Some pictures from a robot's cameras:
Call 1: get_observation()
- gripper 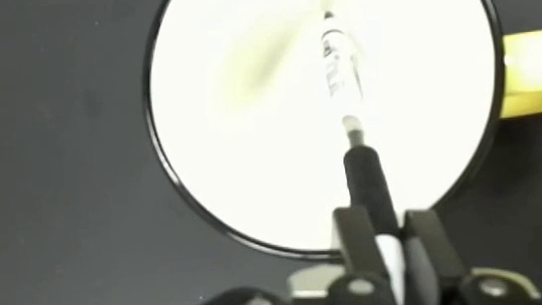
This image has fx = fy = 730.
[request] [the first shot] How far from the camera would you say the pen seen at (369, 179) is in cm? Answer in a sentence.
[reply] The depth of the pen seen at (369, 179) is 18.8 cm.
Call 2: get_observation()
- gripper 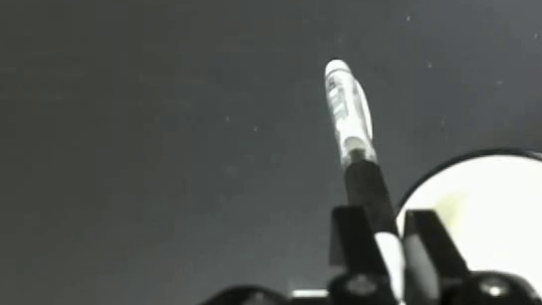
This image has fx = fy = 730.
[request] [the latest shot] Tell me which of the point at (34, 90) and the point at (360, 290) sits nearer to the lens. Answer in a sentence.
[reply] In the depth comparison of the point at (34, 90) and the point at (360, 290), the closer one is the point at (360, 290).
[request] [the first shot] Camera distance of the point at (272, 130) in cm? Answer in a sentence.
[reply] Seen from the camera, the point at (272, 130) lies at a depth of 20.7 cm.
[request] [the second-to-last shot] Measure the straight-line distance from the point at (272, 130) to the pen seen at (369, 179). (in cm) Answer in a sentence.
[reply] Between the point at (272, 130) and the pen seen at (369, 179), the distance is 3.4 cm.
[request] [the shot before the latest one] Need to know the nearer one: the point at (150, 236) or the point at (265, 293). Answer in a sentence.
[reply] Out of the point at (150, 236) and the point at (265, 293), closest to the camera is the point at (265, 293).
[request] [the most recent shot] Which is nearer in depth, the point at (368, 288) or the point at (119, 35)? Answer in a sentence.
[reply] The nearer to the camera, of the point at (368, 288) and the point at (119, 35), is the point at (368, 288).
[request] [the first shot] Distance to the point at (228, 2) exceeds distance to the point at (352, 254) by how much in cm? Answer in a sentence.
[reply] The range offset of the point at (228, 2) beyond the point at (352, 254) is 6.3 cm.
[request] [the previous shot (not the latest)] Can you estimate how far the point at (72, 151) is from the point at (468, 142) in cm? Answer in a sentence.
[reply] The distance of the point at (468, 142) from the point at (72, 151) is about 18.1 cm.
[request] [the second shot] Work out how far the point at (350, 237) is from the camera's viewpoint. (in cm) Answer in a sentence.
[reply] Measured from the camera, the point at (350, 237) is 15.1 cm away.
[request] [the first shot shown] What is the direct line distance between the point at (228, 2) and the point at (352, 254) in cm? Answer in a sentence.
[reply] Measured point to point, the point at (228, 2) and the point at (352, 254) are 9.3 cm apart.
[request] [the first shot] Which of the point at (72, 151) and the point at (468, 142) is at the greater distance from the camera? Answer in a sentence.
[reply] Between the point at (72, 151) and the point at (468, 142), the more distant from the lens is the point at (72, 151).
